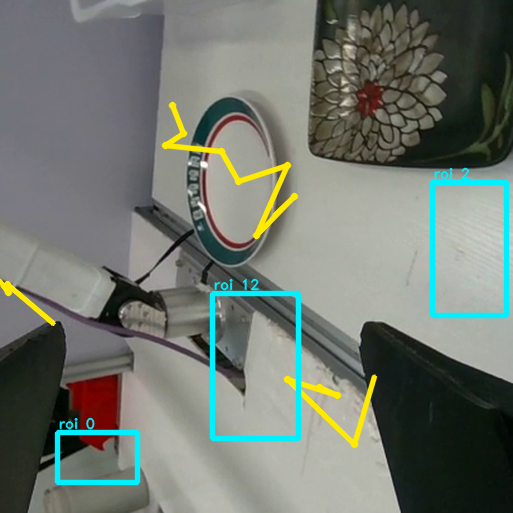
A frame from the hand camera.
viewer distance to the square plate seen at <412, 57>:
36.3 centimeters
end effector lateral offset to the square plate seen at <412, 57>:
Right 14.9 centimeters
